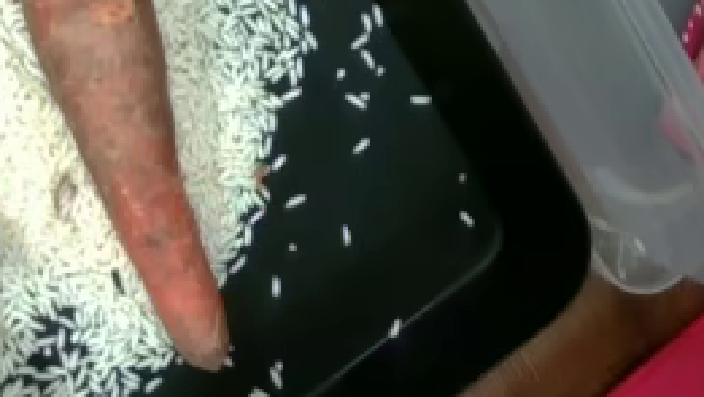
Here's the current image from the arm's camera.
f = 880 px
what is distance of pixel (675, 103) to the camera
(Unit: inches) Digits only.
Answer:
8.1
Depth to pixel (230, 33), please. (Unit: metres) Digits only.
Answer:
0.268
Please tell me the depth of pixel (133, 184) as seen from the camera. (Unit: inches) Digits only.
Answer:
9.4
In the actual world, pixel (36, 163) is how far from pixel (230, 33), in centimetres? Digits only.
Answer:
6.9
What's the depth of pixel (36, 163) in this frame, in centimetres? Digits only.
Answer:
25.4
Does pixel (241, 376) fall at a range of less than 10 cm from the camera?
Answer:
nope
